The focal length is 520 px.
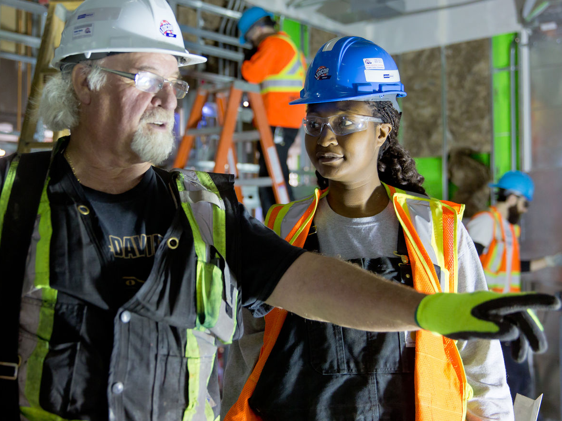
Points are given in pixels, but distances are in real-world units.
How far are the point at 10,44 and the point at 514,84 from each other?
6253 millimetres

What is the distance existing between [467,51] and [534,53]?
0.92 m

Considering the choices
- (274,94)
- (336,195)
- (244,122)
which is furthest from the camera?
(244,122)

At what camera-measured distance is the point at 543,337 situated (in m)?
1.02

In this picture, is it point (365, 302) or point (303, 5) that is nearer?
point (365, 302)

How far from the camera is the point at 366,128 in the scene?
1953 mm

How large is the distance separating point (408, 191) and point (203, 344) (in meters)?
1.02

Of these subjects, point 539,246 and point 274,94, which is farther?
point 539,246

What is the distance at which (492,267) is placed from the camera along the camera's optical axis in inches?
204

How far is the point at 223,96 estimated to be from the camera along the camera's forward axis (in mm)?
5122

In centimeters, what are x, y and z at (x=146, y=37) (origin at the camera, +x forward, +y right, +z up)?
(155, -40, 51)

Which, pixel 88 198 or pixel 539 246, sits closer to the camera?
pixel 88 198

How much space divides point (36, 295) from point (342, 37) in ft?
4.78

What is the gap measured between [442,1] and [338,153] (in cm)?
695

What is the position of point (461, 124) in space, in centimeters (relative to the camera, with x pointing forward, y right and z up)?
(768, 266, 126)

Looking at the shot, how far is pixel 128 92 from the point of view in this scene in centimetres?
150

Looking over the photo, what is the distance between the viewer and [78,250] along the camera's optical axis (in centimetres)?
135

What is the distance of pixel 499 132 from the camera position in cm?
745

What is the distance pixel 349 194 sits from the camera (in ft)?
6.53

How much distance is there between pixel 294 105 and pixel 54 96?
354 cm

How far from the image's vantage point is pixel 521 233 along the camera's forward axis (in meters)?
7.17

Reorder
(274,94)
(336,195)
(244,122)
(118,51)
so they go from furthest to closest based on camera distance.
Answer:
(244,122) > (274,94) > (336,195) > (118,51)

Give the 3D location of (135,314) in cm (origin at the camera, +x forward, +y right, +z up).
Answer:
(132, -37, -26)
